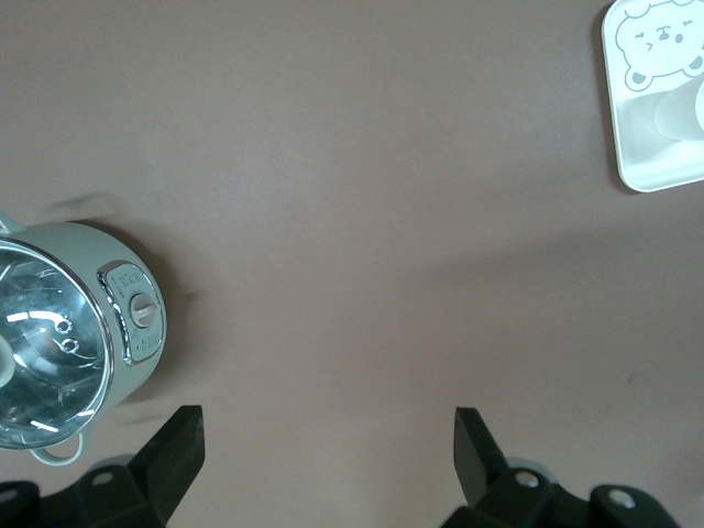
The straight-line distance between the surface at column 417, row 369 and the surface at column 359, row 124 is 32.5 cm.
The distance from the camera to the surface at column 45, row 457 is 50.3 cm.
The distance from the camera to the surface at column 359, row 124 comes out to 52.0 cm.
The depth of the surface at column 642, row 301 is 54.0 cm.
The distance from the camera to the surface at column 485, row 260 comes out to 54.2 cm.
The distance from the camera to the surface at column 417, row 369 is 57.5 cm.
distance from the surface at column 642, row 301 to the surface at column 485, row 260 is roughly 20.9 cm
